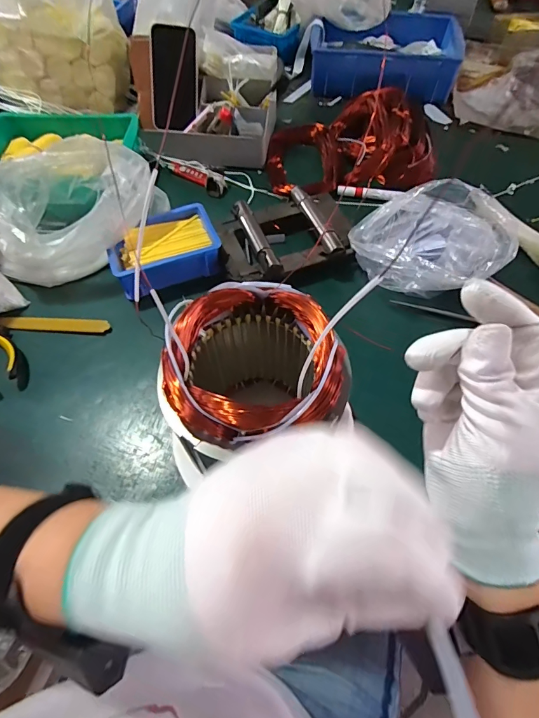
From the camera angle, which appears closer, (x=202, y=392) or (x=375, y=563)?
(x=375, y=563)

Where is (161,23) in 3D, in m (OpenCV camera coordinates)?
(-0.169, -0.528, 0.624)

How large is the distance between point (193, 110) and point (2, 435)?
577 millimetres

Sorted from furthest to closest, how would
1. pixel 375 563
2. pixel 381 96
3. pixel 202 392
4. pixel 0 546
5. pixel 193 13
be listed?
pixel 381 96 → pixel 193 13 → pixel 202 392 → pixel 0 546 → pixel 375 563

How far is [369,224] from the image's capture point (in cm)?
54.6

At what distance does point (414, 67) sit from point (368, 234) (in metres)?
0.452

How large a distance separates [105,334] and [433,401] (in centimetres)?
44.0

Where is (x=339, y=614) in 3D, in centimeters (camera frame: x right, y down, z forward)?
(2.7, 9.8, 15.3)

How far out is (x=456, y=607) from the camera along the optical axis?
14.6 centimetres

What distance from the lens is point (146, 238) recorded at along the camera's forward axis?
1.802 ft

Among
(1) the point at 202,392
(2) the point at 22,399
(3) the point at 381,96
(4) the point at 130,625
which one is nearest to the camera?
(4) the point at 130,625

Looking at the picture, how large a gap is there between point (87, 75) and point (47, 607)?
2.744ft

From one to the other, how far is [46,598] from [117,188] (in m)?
0.461

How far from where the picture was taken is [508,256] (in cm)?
46.8

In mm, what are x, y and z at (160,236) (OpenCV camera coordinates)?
(-153, -171, 555)

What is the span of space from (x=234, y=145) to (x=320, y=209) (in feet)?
0.655

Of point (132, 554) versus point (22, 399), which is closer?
point (132, 554)

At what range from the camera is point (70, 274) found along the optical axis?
1.867ft

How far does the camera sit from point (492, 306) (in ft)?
0.647

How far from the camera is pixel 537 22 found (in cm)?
91.0

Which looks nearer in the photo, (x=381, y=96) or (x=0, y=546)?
(x=0, y=546)

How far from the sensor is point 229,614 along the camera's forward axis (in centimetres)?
14.1

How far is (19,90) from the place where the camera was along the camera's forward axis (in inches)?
29.07
